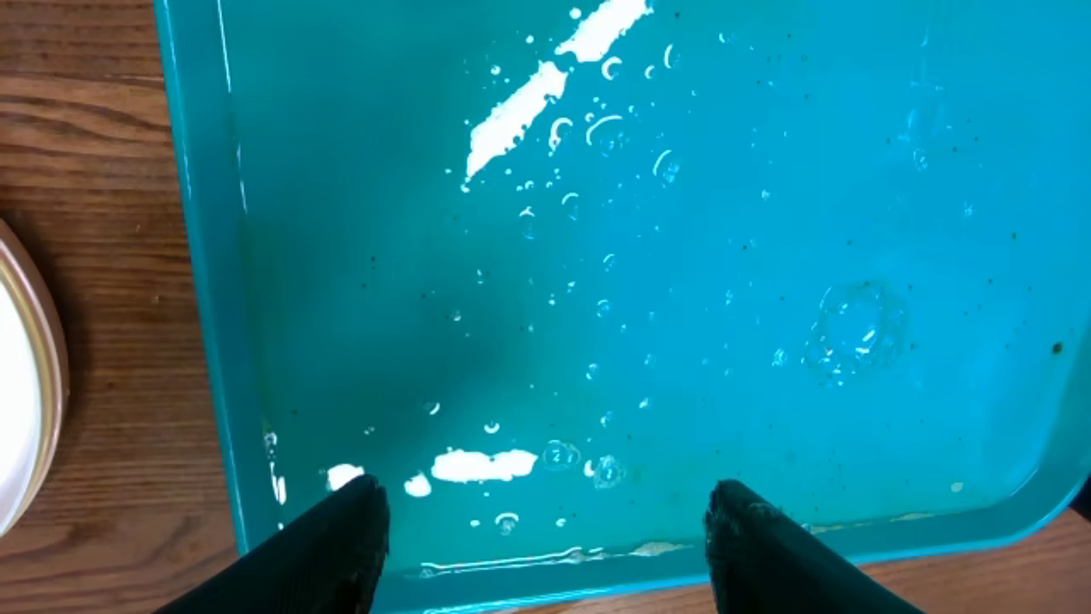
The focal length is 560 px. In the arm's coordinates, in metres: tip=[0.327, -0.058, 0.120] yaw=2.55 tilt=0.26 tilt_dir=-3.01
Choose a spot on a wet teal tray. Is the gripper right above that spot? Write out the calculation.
Wet teal tray: pixel (634, 249)
Where the gripper would land: (482, 304)
Offset right in the picture ~ 0.060 m
Offset up in the picture ~ 0.020 m
Picture right, in the arm's axes = (cos(yaw), sin(yaw)) = (cos(2.55), sin(2.55)) = (-0.830, 0.558)
Picture up, in the arm's axes = (-sin(yaw), cos(yaw)) = (-0.558, -0.830)
Move = offset right * picture right + offset up * picture up = 0.060 * (-0.830, 0.558) + 0.020 * (-0.558, -0.830) = (-0.061, 0.017) m
Target = tip + move = (0.327, -0.058) + (-0.061, 0.017) = (0.266, -0.041) m
Distance to move = sqrt((-0.061)**2 + 0.017**2) = 0.063 m
Lined up (within 0.02 m)? 0.063 >= 0.02, so no
